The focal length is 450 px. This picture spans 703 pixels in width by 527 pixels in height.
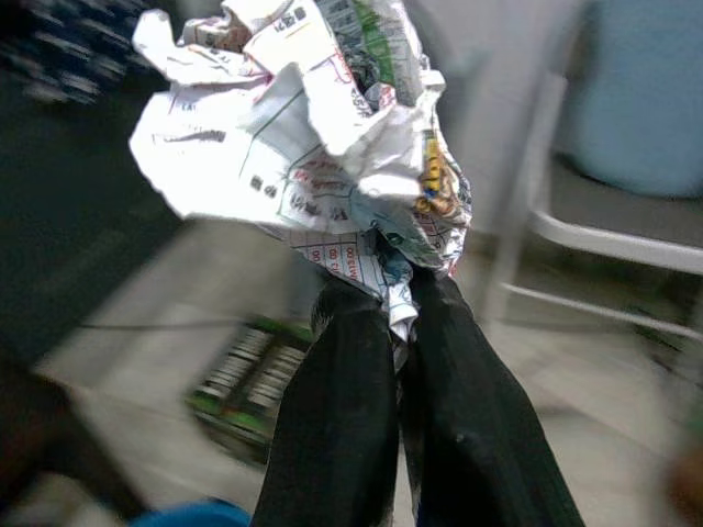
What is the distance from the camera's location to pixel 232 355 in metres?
0.855

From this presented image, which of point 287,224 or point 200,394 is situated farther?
point 200,394

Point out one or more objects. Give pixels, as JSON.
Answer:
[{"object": "crumpled paper", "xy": [319, 133]}]

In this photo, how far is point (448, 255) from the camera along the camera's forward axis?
0.085 metres

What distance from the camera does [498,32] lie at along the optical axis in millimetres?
966

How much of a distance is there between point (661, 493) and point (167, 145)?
104.6 centimetres

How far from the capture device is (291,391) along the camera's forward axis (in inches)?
2.53

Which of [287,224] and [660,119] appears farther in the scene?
[660,119]

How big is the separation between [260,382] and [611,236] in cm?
66.5

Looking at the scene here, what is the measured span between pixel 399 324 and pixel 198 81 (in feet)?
0.177

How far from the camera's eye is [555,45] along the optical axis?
95.0cm

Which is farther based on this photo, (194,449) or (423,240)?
(194,449)

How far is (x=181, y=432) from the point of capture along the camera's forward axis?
879mm

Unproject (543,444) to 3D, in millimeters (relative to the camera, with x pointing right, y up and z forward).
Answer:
(27, -25, 61)

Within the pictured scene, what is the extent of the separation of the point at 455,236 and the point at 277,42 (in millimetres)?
47

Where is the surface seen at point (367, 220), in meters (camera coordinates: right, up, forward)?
(0.003, 0.007, 0.076)

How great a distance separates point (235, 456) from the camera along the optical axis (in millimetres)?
836

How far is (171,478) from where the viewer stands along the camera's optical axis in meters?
0.822
